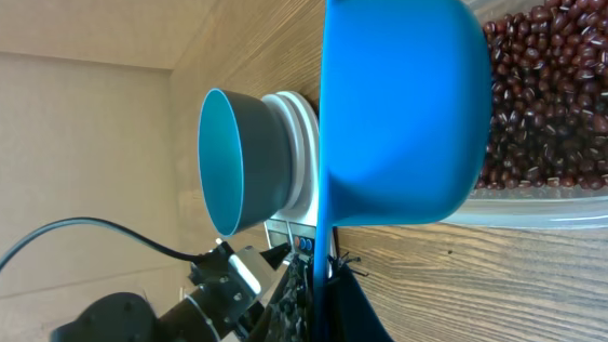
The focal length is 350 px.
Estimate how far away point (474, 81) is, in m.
0.093
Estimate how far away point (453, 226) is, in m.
0.263
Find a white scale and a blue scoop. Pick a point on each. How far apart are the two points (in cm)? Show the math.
White scale: pixel (292, 224), depth ≈ 43.2 cm
Blue scoop: pixel (404, 100), depth ≈ 9.2 cm
Difference in the image plane ≈ 12.2 cm
Depth difference = 43.2 - 9.2 = 34.0 cm
Distance = sqrt(difference in the image plane^2 + depth difference^2) = sqrt(12.2^2 + 34.0^2) = 36.1 cm
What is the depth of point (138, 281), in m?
1.051
